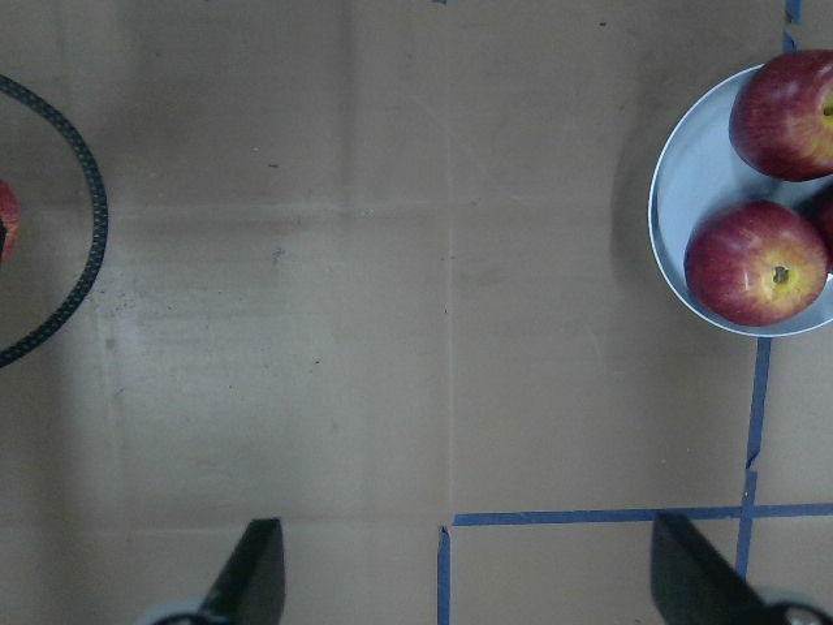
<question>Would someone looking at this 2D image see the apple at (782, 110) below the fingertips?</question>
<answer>no</answer>
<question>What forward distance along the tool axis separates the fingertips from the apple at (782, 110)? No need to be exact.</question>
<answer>~21 cm</answer>
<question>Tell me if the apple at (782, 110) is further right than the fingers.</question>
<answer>yes</answer>
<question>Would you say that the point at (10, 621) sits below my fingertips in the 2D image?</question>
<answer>yes</answer>
